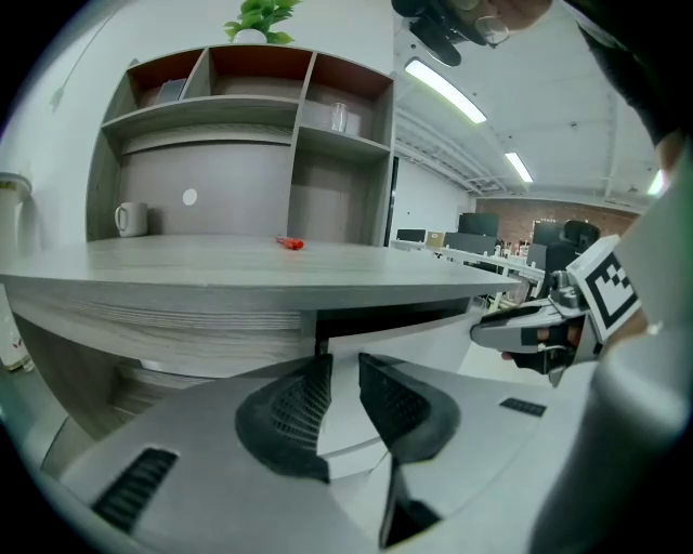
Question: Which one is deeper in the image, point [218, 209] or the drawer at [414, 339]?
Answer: point [218, 209]

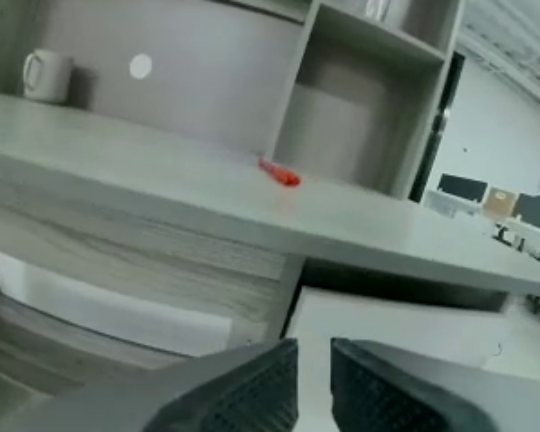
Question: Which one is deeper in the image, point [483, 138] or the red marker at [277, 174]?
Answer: point [483, 138]

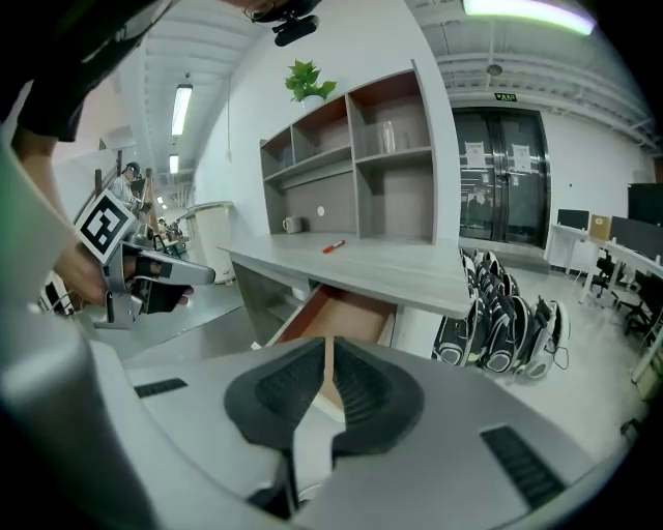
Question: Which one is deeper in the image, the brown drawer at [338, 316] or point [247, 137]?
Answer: point [247, 137]

